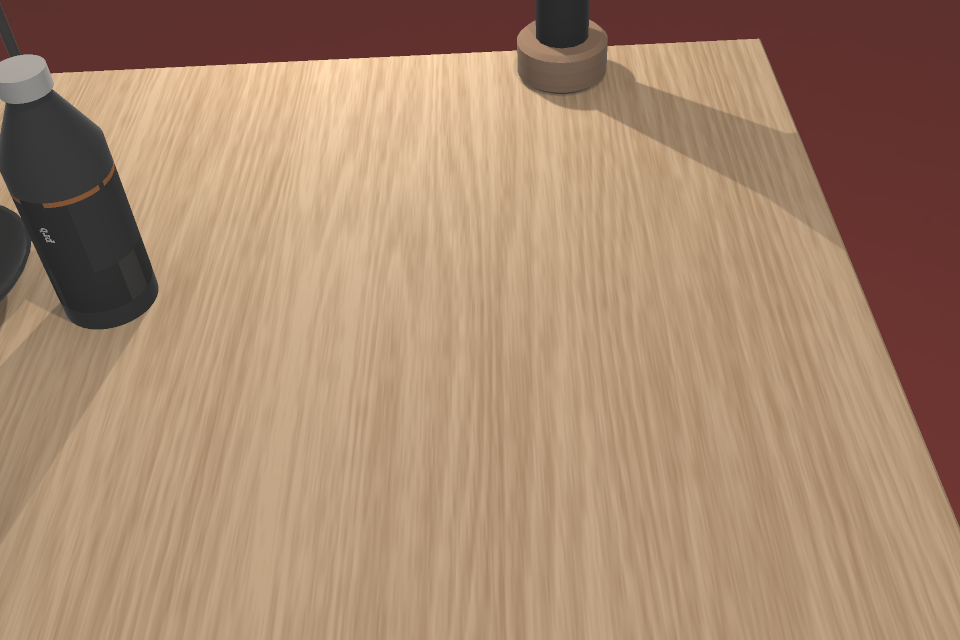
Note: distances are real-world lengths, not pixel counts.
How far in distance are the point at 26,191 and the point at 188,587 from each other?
0.806 ft

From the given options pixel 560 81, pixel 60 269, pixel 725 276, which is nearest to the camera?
pixel 60 269

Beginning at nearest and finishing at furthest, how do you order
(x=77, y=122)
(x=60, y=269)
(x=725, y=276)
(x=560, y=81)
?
(x=77, y=122) < (x=60, y=269) < (x=725, y=276) < (x=560, y=81)

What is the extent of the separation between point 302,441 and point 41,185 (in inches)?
8.17

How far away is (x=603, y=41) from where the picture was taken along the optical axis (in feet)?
2.712

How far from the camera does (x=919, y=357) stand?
167.5 centimetres

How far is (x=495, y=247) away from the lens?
27.67 inches

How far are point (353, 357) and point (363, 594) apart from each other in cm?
16.6

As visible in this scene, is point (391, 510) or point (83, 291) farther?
point (83, 291)

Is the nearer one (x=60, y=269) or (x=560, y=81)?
(x=60, y=269)

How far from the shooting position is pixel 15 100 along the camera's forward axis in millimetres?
561

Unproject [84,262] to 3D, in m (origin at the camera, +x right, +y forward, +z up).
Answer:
(-0.241, 0.624, 0.035)

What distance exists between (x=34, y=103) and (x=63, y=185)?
48mm

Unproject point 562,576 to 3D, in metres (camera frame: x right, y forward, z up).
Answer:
(0.042, 0.518, -0.130)

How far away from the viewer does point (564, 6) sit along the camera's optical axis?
2.605ft

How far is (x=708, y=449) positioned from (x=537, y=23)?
0.405 m

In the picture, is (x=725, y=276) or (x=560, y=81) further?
(x=560, y=81)

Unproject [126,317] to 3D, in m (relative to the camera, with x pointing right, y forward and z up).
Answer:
(-0.229, 0.664, 0.002)

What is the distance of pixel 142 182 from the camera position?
776mm

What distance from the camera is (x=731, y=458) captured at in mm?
566

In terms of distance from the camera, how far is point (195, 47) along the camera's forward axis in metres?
2.513

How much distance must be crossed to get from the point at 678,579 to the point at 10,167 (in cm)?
43.0

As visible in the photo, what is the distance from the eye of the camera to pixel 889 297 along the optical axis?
1.778m
